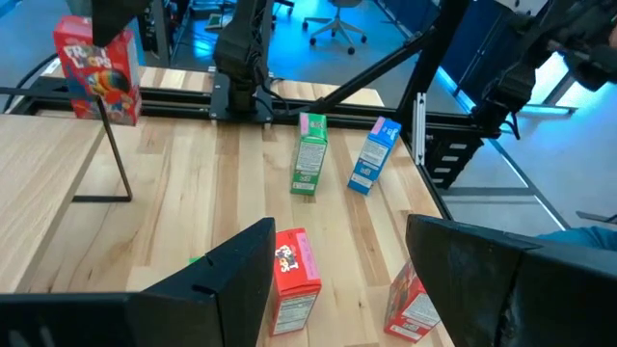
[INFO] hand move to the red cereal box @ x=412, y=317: Right 108mm / down 225mm / forward 193mm.
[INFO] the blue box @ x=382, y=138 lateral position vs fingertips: Right 103mm.
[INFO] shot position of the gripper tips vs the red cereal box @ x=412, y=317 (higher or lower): Higher.
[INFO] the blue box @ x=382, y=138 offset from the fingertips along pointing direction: 402mm.
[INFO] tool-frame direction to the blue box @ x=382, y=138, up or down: Down.
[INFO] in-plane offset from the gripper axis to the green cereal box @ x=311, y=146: Left 11mm / down 60mm.
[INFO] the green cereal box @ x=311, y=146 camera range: 468mm.
